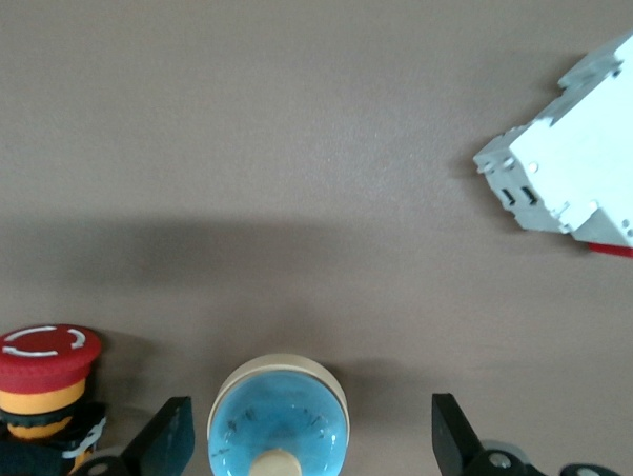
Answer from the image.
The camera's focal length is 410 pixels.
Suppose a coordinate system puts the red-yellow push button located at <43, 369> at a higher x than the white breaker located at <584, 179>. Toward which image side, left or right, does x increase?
Left.

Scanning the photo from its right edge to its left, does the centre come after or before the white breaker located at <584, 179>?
After.

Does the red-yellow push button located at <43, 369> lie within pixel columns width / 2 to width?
No.

